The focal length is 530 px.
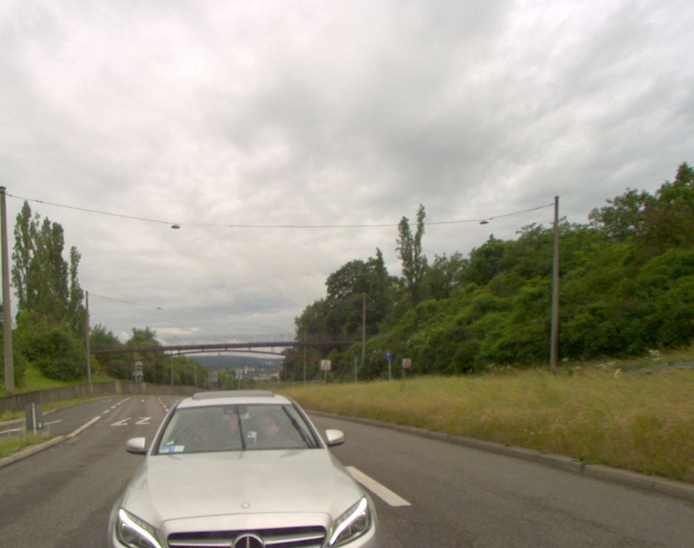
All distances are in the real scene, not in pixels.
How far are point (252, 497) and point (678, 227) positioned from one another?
4195 centimetres

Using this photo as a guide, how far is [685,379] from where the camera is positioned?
1120 centimetres

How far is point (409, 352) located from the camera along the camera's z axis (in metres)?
56.7

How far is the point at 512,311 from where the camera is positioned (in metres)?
51.1

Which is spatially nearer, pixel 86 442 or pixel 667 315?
pixel 86 442

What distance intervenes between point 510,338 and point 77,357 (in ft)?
129

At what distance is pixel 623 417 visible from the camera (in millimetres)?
9787

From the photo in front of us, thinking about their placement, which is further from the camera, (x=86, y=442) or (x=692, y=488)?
(x=86, y=442)

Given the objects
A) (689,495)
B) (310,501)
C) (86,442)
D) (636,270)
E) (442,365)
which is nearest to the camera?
(310,501)

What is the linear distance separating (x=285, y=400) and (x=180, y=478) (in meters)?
26.9

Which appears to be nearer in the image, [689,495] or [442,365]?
[689,495]

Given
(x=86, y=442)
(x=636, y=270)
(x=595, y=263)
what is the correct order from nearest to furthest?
(x=86, y=442)
(x=636, y=270)
(x=595, y=263)

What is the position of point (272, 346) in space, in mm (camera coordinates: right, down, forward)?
(-11515, 10652, 78049)

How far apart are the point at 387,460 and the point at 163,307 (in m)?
51.8

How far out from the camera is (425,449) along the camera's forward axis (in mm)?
11864

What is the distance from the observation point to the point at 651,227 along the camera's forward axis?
39.2 m

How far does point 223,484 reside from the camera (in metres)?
3.54

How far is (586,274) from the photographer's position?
155ft

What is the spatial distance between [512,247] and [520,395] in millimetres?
57081

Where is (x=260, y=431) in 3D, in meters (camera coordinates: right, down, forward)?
(-0.90, 1.61, 5.20)

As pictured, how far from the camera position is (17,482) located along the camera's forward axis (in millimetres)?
7978

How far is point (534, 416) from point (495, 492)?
4.29 metres

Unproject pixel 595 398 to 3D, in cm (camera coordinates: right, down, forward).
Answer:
(465, 247, 1089)
